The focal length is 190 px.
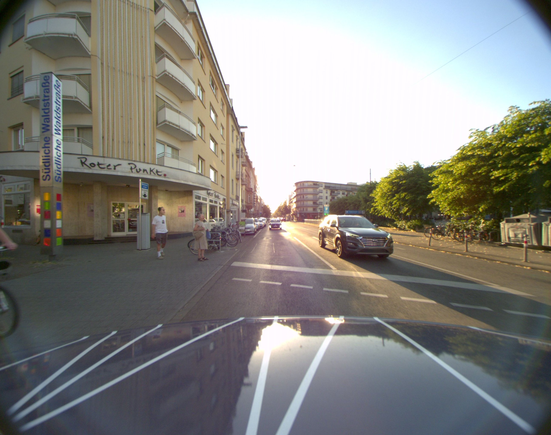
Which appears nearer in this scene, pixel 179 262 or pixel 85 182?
pixel 179 262

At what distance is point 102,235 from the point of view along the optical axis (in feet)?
36.8

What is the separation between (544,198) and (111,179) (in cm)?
2139

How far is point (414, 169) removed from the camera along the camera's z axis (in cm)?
2064

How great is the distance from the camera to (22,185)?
10.7m

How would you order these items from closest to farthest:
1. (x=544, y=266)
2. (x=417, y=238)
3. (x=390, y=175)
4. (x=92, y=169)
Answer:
(x=544, y=266) < (x=92, y=169) < (x=417, y=238) < (x=390, y=175)

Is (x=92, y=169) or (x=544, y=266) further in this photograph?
(x=92, y=169)

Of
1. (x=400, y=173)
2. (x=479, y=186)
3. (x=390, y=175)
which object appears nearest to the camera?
(x=479, y=186)

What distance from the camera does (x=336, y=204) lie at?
56.0 metres

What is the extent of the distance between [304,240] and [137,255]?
944 centimetres

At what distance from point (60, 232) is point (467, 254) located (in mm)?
16299

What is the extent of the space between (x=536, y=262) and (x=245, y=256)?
1128 centimetres

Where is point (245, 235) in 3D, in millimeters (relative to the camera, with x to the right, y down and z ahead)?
(-2904, 1506, 18188)

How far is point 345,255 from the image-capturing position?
7.37 meters

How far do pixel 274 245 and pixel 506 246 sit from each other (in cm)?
1169

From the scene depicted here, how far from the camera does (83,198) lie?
1200 centimetres

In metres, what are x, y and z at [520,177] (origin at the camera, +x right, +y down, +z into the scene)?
(11.53, -1.98, 9.16)

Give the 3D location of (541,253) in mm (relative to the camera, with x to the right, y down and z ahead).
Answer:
(11524, 1464, 8414)

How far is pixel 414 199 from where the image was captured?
1971 centimetres

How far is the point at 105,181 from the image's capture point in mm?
10544

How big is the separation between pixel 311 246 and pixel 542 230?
969 cm

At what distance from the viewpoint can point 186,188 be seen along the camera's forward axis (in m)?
13.3
